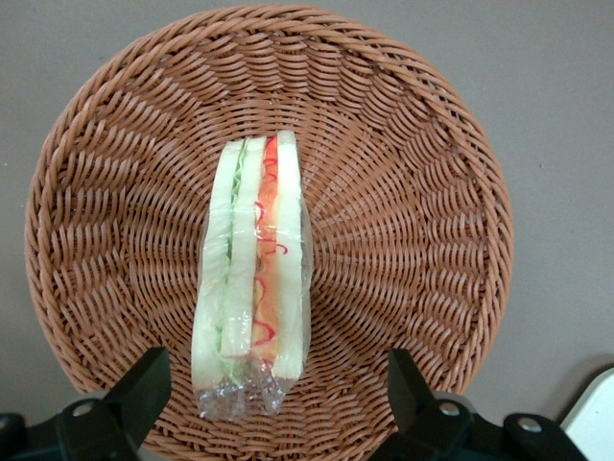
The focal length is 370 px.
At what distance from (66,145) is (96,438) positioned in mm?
180

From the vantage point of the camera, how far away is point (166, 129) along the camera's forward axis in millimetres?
249

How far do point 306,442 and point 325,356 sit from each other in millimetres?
58

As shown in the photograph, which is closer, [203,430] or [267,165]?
[267,165]

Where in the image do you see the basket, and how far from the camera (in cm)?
(421,241), 26.6 cm

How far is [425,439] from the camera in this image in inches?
3.55

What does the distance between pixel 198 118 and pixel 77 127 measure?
72 mm

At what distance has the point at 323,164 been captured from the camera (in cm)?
25.6

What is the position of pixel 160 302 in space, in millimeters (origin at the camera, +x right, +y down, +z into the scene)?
(-109, 49, 272)

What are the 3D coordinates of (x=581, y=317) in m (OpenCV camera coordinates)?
(0.214, 0.064, 0.291)

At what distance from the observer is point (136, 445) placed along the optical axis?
11.9cm

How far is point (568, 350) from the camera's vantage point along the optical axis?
29.5cm

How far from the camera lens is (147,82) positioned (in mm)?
215

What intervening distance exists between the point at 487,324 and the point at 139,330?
0.24 m

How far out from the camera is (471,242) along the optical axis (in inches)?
9.22

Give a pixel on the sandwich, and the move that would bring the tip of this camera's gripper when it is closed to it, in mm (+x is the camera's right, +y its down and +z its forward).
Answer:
(252, 279), offset (-14, -32, 8)

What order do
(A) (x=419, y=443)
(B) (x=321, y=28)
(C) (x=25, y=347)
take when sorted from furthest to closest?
(C) (x=25, y=347), (B) (x=321, y=28), (A) (x=419, y=443)

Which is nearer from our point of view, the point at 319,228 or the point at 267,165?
the point at 267,165

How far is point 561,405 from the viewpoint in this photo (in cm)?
30.2
